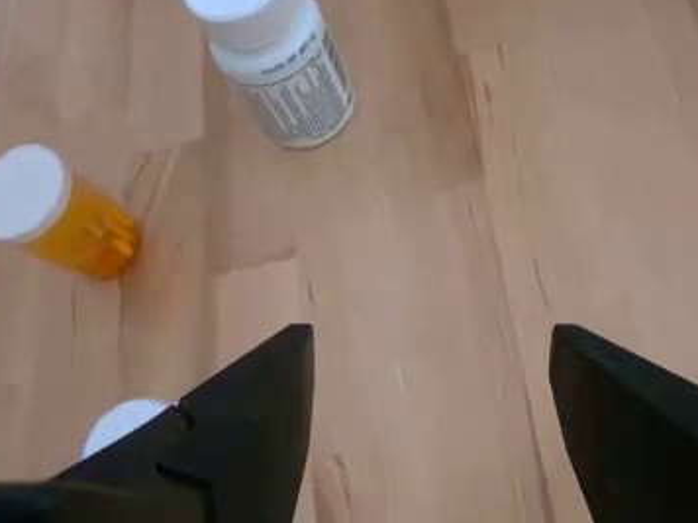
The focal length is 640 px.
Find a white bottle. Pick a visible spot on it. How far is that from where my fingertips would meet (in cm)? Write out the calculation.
Where the fingertips would meet: at (441, 346), depth ≈ 10.9 cm
White bottle: at (251, 2), depth ≈ 23.9 cm
Ahead = object depth - fingertip depth = 23.9 - 10.9 = 13.0 cm
Right of the fingertips ≈ -5.8 cm
Down from the fingertips ≈ -10.6 cm
Distance = sqrt(ahead^2 + right^2 + down^2) = sqrt(13.0^2 + (-5.8)^2 + (-10.6)^2) = 17.7 cm
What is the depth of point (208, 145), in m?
0.337
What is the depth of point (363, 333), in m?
0.281
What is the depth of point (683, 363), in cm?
24.9
